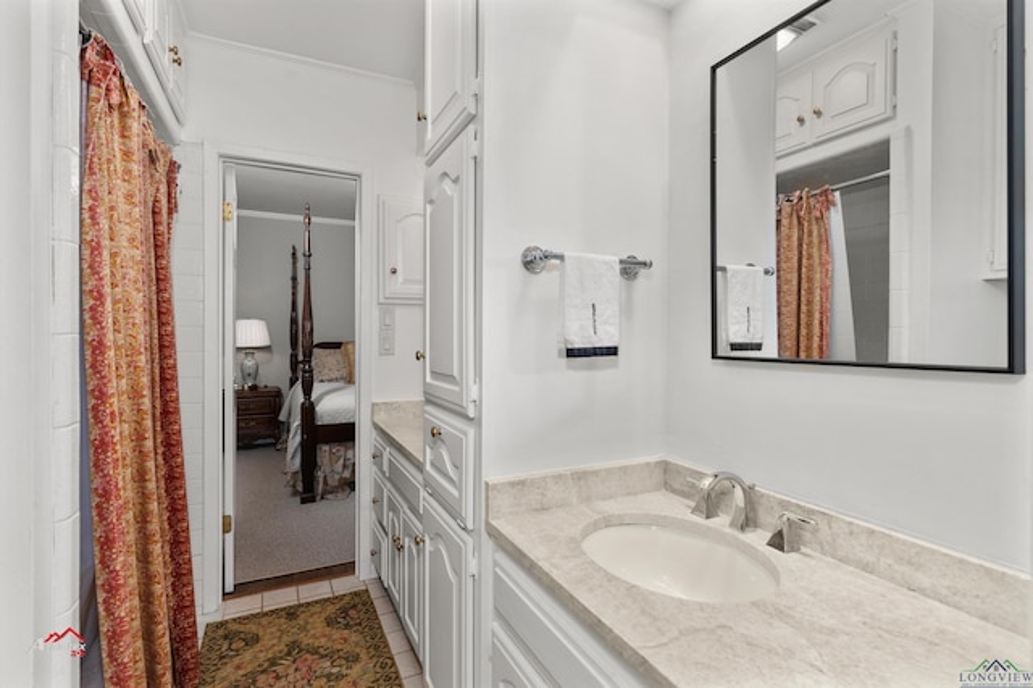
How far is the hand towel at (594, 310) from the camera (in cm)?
127.0
